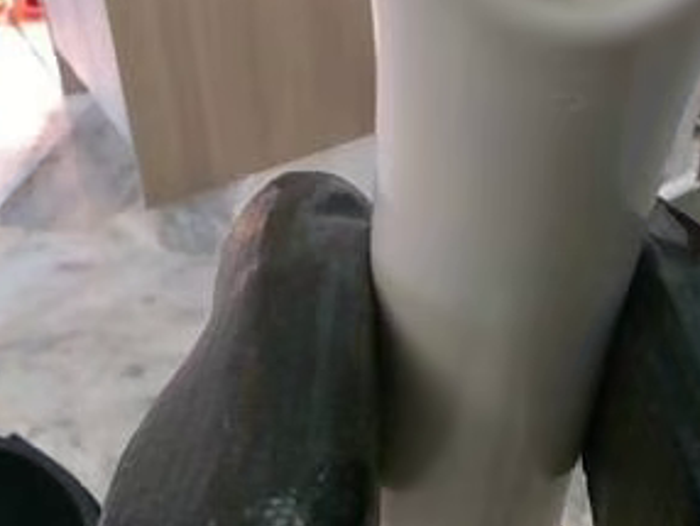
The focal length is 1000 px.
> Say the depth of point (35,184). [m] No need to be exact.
1.42 metres
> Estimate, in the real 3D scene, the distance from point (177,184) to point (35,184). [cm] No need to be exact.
21 centimetres
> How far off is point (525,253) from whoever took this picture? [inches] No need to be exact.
3 inches
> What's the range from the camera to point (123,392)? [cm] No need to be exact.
111 centimetres
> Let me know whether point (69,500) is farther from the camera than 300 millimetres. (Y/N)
Y
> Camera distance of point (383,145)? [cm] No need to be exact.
8 centimetres
